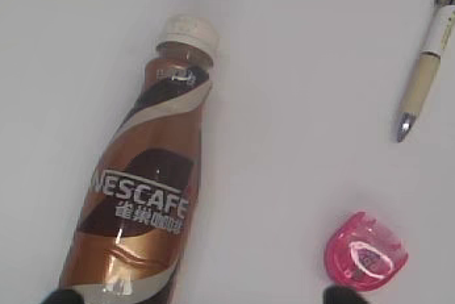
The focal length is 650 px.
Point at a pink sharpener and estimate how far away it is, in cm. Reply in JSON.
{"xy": [364, 254], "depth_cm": 34.5}
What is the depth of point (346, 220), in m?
0.365
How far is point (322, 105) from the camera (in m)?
0.377
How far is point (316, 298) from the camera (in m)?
0.357
